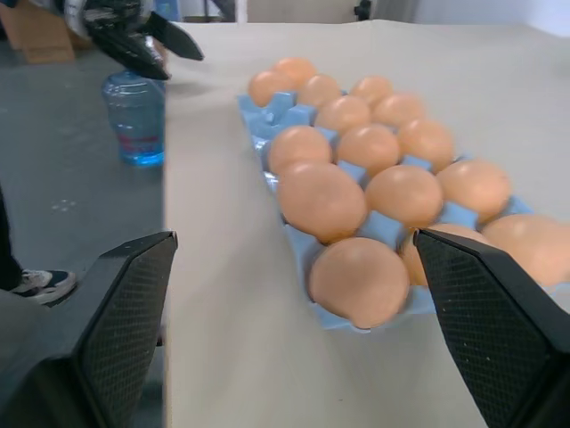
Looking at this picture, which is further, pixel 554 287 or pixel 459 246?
pixel 554 287

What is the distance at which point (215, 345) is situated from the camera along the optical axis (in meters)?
0.165

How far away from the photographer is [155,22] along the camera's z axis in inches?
15.38

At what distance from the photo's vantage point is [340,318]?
15.2cm

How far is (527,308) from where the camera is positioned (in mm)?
62

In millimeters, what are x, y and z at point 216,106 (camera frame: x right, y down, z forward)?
(-67, -112, 371)

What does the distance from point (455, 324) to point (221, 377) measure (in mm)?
108

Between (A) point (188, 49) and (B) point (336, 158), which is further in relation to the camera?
(A) point (188, 49)

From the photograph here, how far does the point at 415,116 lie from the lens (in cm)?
27.9

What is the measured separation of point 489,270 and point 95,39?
0.383m

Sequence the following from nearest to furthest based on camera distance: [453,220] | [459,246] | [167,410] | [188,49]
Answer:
1. [459,246]
2. [167,410]
3. [453,220]
4. [188,49]

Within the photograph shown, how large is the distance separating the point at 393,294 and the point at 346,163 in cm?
10.5

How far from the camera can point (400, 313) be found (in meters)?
0.159

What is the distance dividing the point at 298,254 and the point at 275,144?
0.085 meters

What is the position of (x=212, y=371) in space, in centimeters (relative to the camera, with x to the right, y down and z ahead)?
(-3.0, 7.0, 15.5)

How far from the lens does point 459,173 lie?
0.684ft

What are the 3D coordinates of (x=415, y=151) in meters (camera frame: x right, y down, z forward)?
(0.093, -0.042, 0.243)

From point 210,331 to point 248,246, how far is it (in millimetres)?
61

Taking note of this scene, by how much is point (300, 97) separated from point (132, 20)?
0.189 meters

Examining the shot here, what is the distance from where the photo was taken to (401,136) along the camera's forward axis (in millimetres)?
248

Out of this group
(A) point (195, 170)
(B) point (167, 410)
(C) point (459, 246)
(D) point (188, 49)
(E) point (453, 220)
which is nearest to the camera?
(C) point (459, 246)

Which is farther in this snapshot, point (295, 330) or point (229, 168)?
point (229, 168)

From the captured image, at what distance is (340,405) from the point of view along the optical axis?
146 mm
